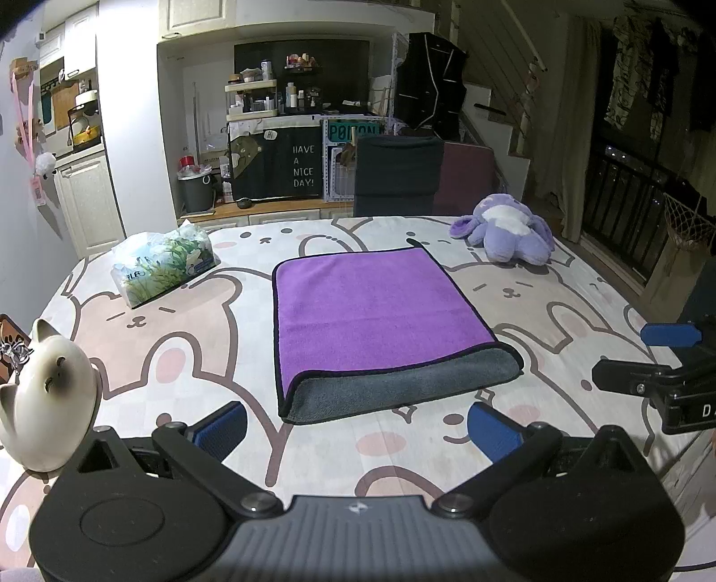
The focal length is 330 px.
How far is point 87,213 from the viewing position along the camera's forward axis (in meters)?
1.719

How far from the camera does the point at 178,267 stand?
0.496 m

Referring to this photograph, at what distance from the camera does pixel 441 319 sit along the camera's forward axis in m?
0.471

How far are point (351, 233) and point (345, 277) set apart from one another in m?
0.175

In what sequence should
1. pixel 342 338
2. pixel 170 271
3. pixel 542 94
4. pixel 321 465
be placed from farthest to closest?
pixel 542 94, pixel 170 271, pixel 342 338, pixel 321 465

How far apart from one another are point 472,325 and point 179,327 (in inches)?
16.84

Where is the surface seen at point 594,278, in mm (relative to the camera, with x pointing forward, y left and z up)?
(608, -532, 108)

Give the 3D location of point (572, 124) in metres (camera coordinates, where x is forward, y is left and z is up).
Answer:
(2.142, -1.959, 1.838)

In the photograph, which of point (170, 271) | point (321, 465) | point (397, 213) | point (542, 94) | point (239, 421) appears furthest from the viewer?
point (542, 94)

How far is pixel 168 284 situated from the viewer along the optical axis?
498 mm

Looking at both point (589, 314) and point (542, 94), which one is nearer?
point (589, 314)

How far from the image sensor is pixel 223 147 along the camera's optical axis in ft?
6.929

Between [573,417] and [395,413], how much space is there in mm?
230

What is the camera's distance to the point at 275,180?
205.1 centimetres

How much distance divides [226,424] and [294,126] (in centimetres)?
218.3

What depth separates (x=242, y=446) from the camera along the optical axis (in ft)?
1.023

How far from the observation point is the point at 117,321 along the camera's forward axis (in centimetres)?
44.2

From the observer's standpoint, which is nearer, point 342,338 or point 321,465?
point 321,465

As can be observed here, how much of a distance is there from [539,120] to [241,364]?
10.603 ft

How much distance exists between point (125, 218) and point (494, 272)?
2353mm

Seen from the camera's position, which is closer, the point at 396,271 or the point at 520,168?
the point at 396,271

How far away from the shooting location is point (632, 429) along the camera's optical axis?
1.052 feet

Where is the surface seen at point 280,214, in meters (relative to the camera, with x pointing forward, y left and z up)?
(2.096, 0.508, 0.743)
